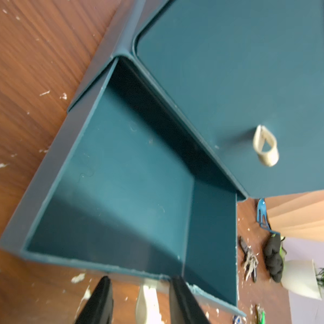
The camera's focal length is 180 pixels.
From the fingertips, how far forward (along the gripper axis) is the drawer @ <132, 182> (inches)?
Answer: About 3.6 in
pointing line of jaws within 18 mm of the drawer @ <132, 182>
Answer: Yes
